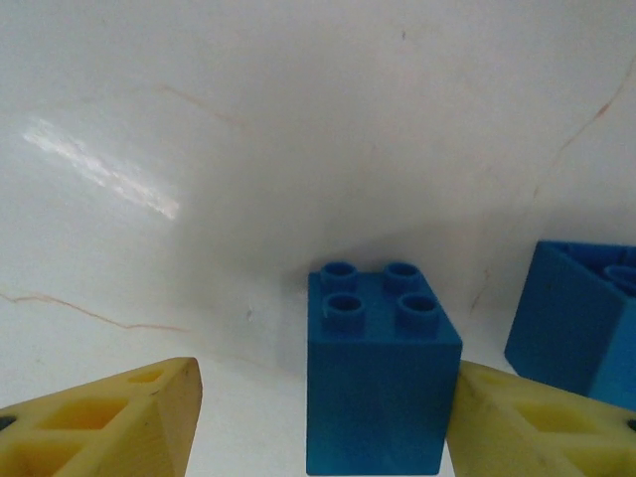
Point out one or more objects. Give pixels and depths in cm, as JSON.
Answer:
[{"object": "four-studded blue brick", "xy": [383, 389], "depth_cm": 8.1}]

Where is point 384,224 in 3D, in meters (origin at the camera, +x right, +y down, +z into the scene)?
(0.018, -0.004, 0.102)

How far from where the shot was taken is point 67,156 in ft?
0.308

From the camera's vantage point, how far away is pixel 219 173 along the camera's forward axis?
9.6 cm

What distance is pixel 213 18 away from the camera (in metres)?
0.084

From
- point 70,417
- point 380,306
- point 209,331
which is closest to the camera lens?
point 70,417

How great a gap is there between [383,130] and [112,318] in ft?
0.296

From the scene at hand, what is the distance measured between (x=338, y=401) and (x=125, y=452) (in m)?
0.041

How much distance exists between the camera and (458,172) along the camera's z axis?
9.7 centimetres

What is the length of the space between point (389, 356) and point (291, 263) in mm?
38

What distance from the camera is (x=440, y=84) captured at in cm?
9.0

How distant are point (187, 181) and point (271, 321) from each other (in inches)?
1.78

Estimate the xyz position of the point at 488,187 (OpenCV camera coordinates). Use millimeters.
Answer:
(44, -13, 99)

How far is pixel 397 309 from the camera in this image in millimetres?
83

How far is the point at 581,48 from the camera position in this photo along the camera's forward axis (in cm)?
8.7

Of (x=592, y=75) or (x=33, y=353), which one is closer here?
(x=592, y=75)

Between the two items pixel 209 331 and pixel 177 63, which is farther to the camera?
pixel 209 331

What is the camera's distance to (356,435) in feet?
0.283
